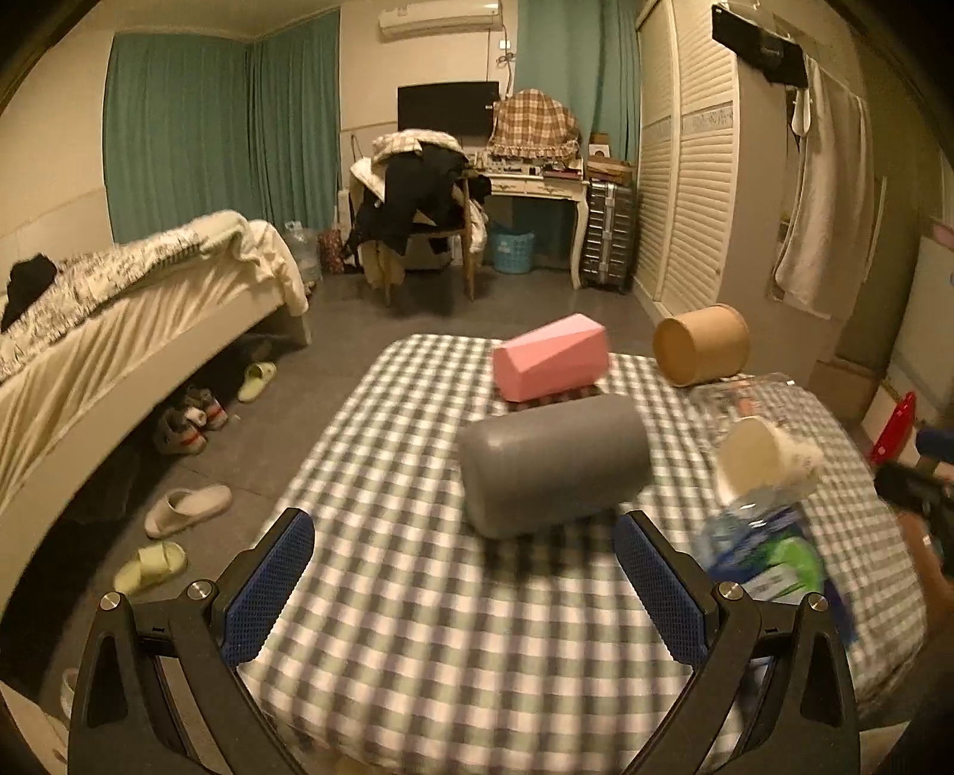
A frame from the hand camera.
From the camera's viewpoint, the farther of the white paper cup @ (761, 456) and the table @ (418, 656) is the white paper cup.
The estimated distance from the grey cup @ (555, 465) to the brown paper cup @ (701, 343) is 0.240 meters.
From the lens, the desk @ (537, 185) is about 1.865 meters away.
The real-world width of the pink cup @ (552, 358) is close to 0.059 meters.
